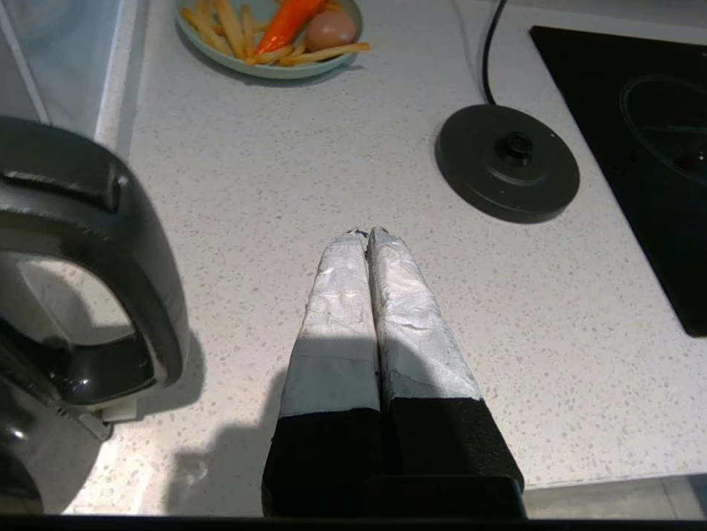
Now find how far the spot at column 689, row 86 is from the spot at column 543, row 243. Use cm.
around 38.5 centimetres
What's the depth of the spot at column 346, row 180 in this frame? Use cm.
around 43.2 centimetres
How far does the spot at column 543, row 243 lie from the point of view of this shot? Use cm.
around 44.2 centimetres
Which of the spot at column 542, row 377 and the spot at column 42, row 368 is the camera farther from?
the spot at column 542, row 377
Compute the depth of the spot at column 14, row 213 in camera coordinates. Use cm.
around 9.7 centimetres
Tell me how far into the scene the spot at column 169, row 353 sits, measured from the camera. Use cm.
around 17.7 centimetres
Determine whether the spot at column 689, row 86 is positioned at a distance of less than 30 centimetres from the camera. True or false?
false
